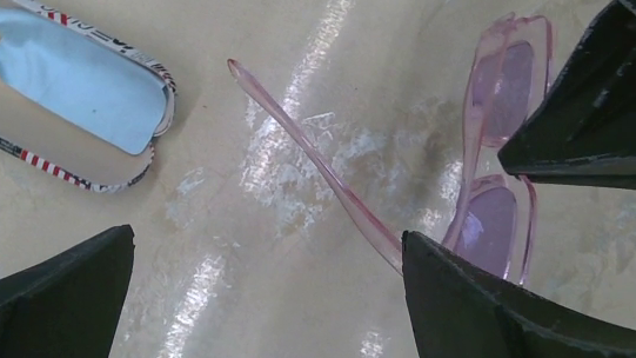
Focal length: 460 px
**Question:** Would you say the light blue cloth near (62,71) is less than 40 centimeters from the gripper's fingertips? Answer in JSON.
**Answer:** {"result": true}

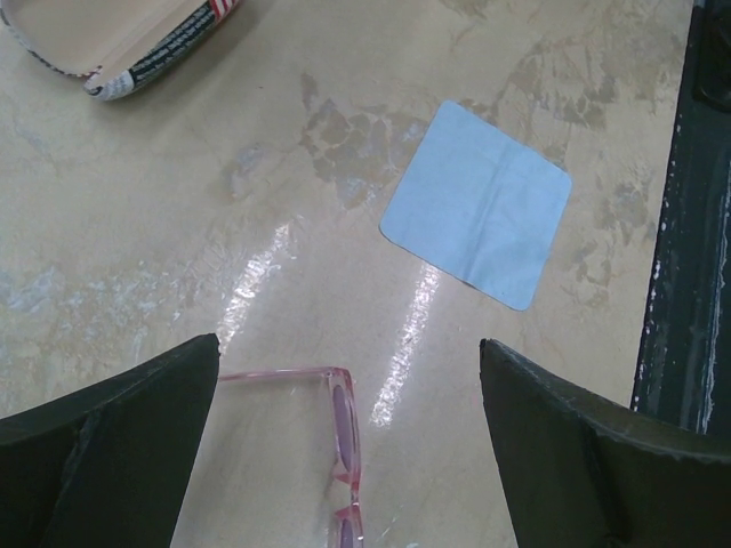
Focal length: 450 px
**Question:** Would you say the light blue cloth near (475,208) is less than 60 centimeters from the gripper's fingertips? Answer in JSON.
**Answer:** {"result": true}

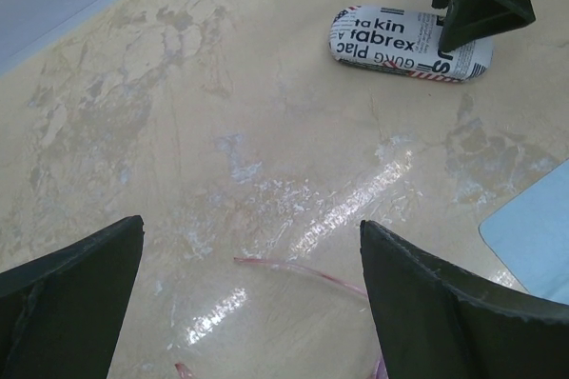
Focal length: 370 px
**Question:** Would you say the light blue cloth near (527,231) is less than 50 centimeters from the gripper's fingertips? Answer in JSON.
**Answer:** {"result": true}

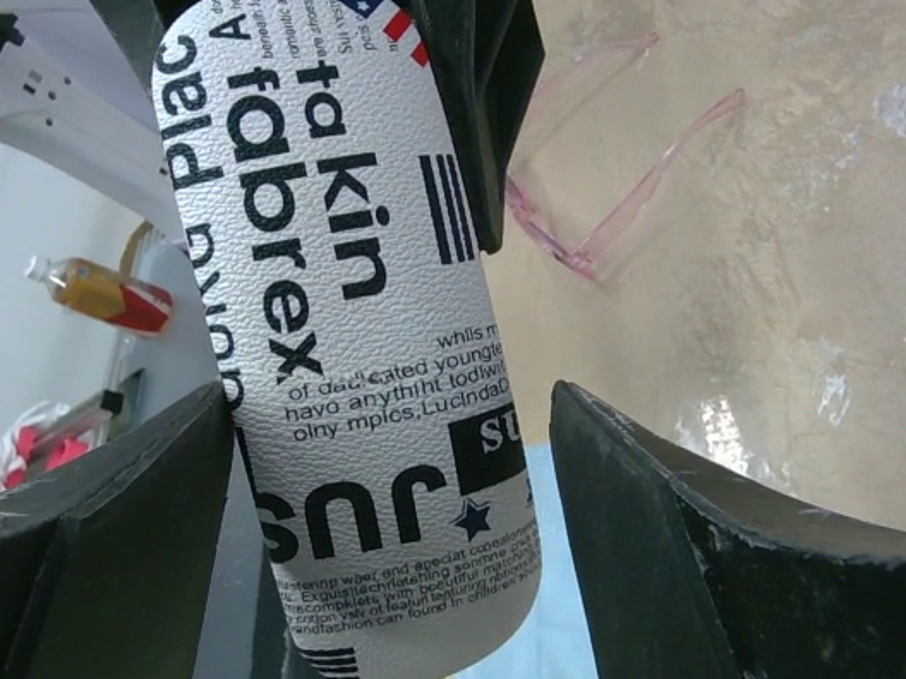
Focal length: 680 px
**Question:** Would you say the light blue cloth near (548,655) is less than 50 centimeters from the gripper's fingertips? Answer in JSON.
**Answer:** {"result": true}

